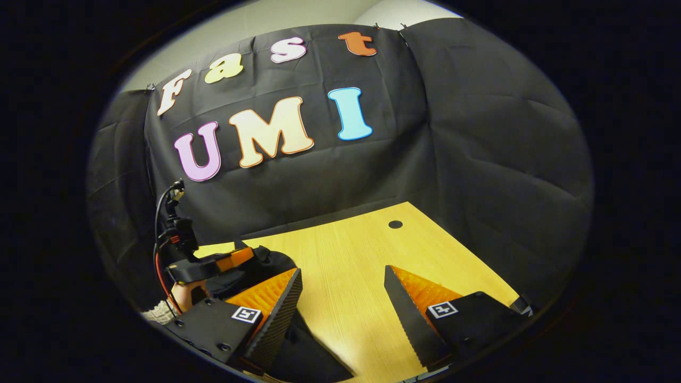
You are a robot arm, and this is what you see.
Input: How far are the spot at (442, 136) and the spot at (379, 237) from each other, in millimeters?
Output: 707 millimeters
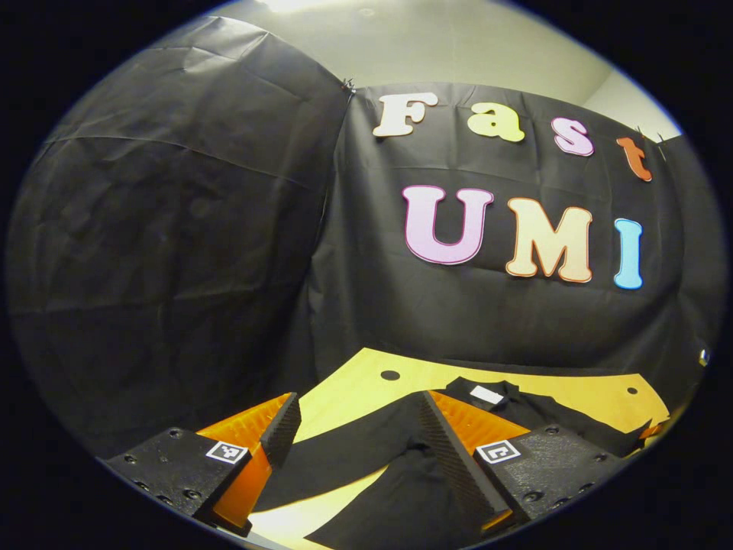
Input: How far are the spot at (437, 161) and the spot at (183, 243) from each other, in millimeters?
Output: 857 millimeters
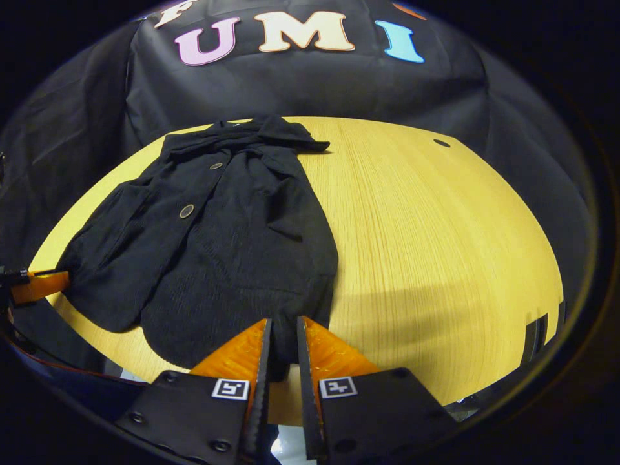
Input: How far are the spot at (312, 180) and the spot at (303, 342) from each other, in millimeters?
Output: 243 millimeters
